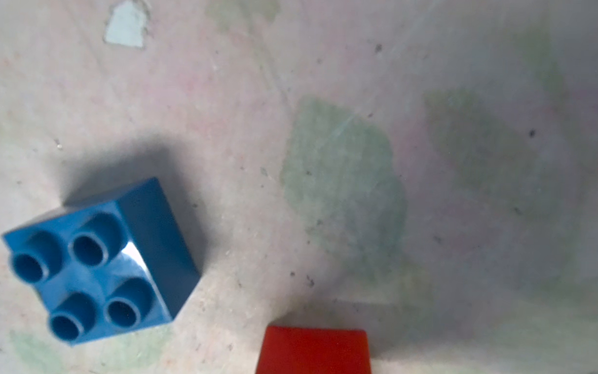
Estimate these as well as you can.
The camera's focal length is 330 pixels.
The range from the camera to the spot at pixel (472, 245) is 9.2 cm.
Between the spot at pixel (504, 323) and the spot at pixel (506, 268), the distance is 1.8 cm.
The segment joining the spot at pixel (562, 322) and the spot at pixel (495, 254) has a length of 3.1 cm.
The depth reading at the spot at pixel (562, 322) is 9.7 cm.
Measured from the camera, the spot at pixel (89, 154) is 9.5 cm away.
